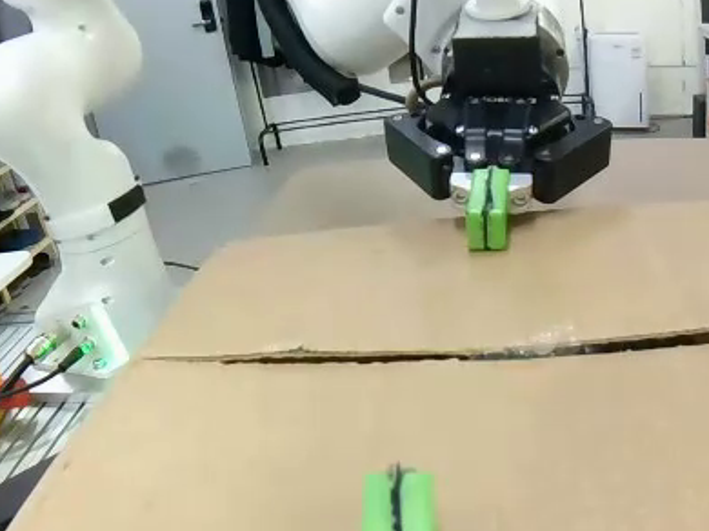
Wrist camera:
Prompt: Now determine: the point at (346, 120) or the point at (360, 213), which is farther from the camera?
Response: point at (346, 120)

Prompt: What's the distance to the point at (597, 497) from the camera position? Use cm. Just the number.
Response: 14.5

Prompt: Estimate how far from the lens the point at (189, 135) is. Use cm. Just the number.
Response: 391.6

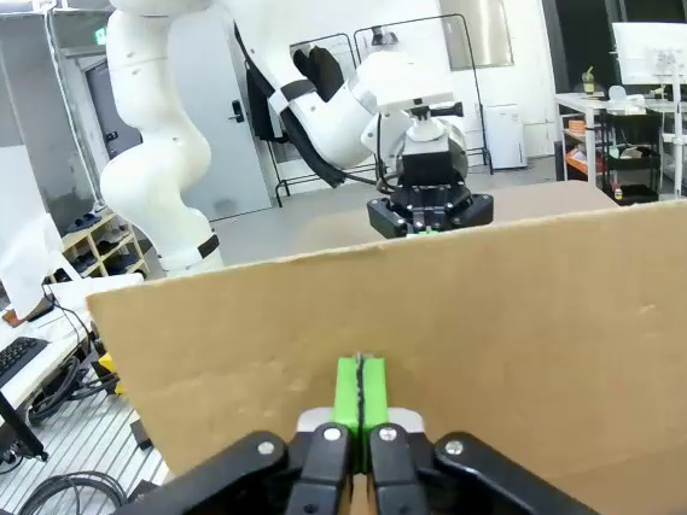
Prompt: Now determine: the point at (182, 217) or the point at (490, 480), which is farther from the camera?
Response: point at (182, 217)

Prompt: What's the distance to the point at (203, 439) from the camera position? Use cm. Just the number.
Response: 17.9

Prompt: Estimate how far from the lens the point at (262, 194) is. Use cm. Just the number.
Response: 402.0

